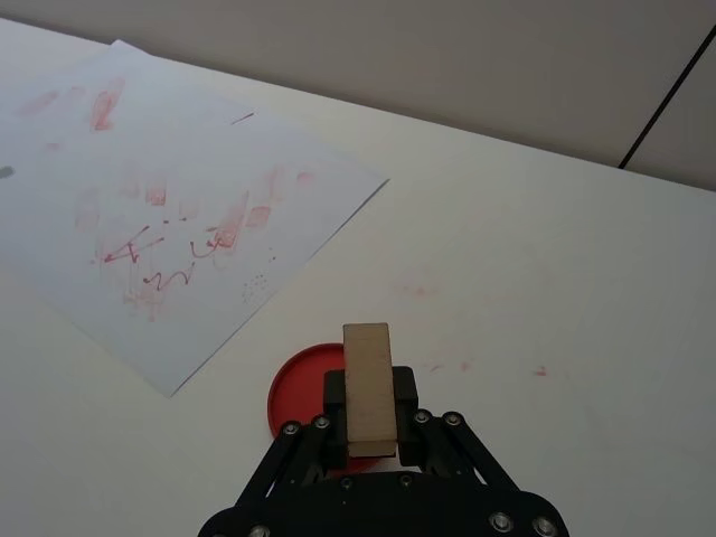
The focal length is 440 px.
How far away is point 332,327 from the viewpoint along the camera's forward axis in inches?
10.05

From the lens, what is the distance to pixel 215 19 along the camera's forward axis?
1.281 ft

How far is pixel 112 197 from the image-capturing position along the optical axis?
0.297 m

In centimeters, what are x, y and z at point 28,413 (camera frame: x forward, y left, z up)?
(21.7, 16.5, -7.2)

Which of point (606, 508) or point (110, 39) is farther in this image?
point (110, 39)

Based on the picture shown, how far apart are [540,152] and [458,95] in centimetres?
9.1

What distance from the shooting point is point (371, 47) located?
1.245ft

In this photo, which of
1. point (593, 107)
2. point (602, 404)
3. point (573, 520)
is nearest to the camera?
point (573, 520)

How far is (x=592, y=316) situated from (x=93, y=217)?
12.90 inches

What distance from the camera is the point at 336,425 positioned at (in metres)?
0.150

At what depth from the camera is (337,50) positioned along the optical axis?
0.388 meters

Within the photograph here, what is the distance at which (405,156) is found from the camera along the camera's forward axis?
34.8cm

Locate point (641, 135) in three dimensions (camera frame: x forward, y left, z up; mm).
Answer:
(386, -250, 118)

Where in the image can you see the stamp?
(367, 384)

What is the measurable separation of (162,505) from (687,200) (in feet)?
1.368

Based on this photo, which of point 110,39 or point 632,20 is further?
point 110,39

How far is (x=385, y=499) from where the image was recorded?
4.10 inches

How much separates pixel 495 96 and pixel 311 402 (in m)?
0.311
